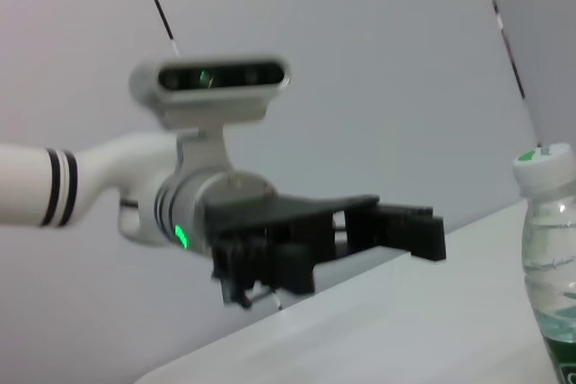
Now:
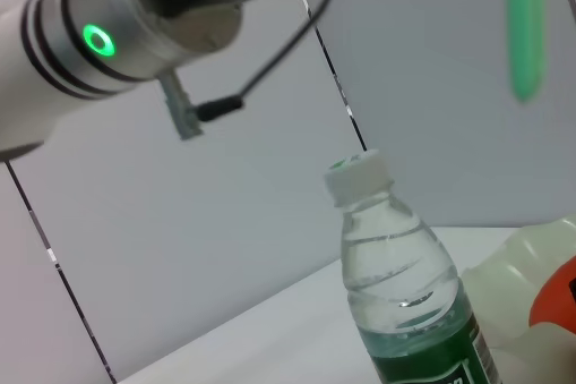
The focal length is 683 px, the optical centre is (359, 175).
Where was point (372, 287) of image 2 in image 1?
[551, 271]
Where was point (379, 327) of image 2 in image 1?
[555, 312]
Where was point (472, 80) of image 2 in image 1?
out of view
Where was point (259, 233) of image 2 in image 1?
[415, 185]
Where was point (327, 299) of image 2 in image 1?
[480, 256]
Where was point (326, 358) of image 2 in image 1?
[481, 316]
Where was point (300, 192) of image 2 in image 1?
[457, 147]
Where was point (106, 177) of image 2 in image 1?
[282, 123]
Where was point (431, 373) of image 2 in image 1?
out of view
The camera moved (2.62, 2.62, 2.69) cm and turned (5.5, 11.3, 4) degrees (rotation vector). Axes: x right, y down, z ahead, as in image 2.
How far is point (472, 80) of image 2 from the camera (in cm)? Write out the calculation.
In image 1: out of view, so can't triangulate
Depth ≈ 70.5 cm
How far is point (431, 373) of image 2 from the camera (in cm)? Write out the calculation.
In image 1: out of view, so can't triangulate
Depth ≈ 33.4 cm
